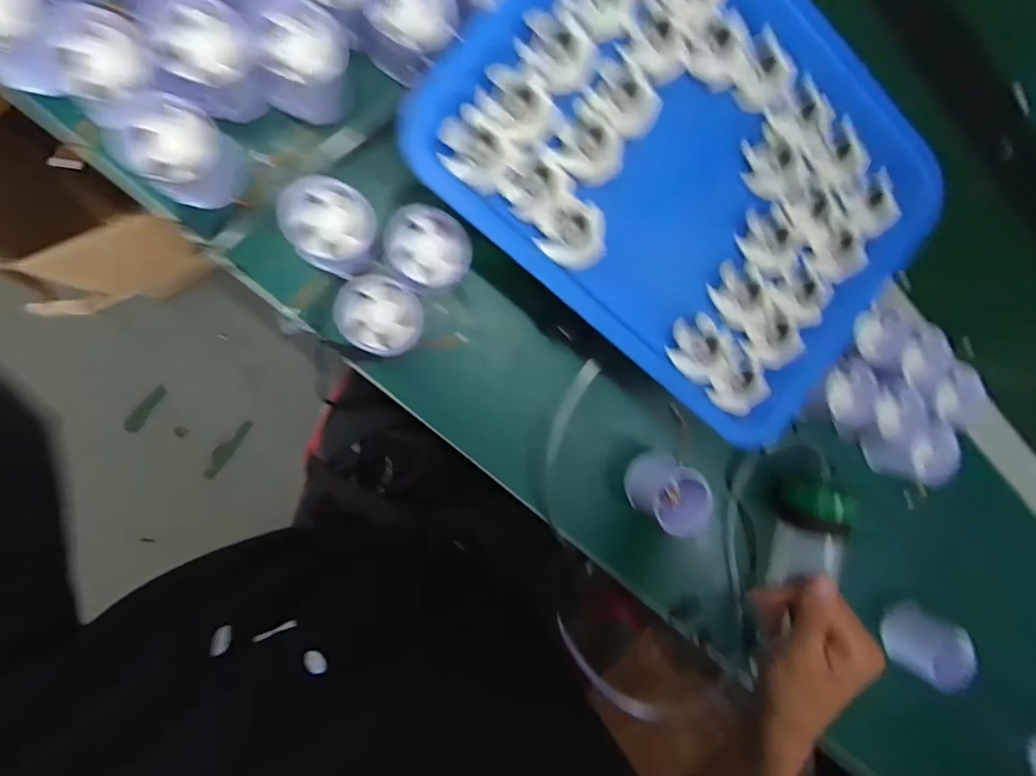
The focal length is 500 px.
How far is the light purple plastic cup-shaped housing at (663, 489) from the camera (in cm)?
42.9
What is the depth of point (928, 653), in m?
0.48
